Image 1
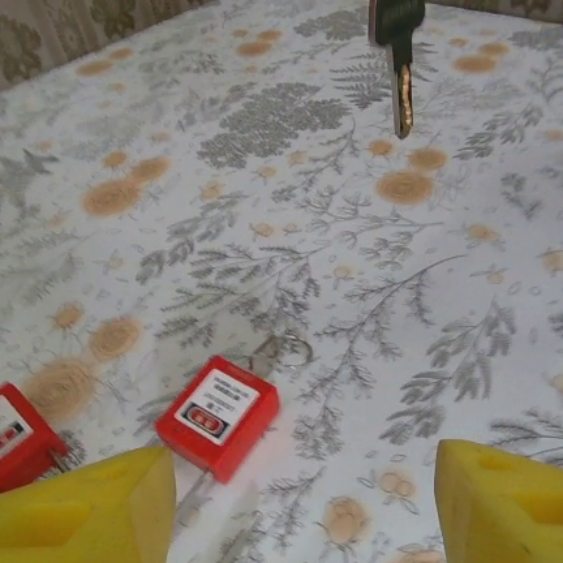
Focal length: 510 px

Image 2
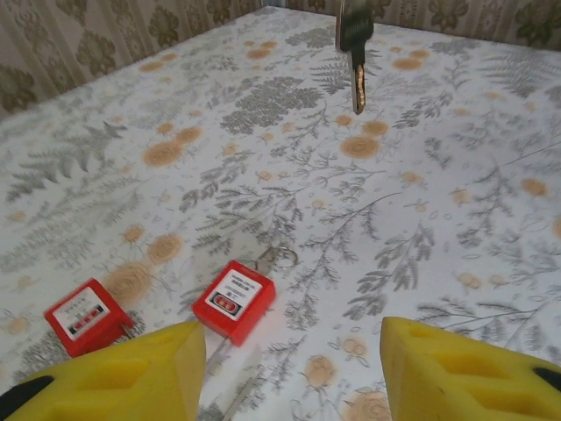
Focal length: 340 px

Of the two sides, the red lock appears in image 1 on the left.
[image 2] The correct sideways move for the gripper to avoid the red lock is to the right.
